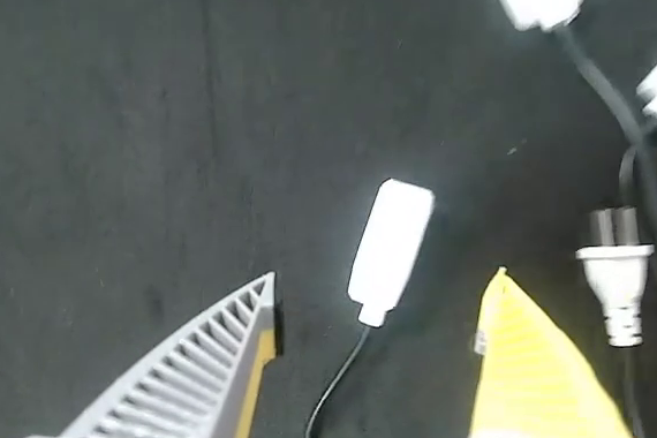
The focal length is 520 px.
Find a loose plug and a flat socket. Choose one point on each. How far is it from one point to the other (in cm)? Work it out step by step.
Loose plug: at (617, 271), depth ≈ 20.3 cm
Flat socket: at (392, 242), depth ≈ 19.9 cm
Offset in the image plane ≈ 8.8 cm
Depth offset = 20.3 - 19.9 = 0.4 cm
Straight-line distance = sqrt(offset in the image plane^2 + depth offset^2) = sqrt(8.8^2 + 0.4^2) = 8.8 cm
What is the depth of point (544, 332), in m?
0.098
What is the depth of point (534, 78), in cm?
23.5
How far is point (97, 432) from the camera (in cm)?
8.1
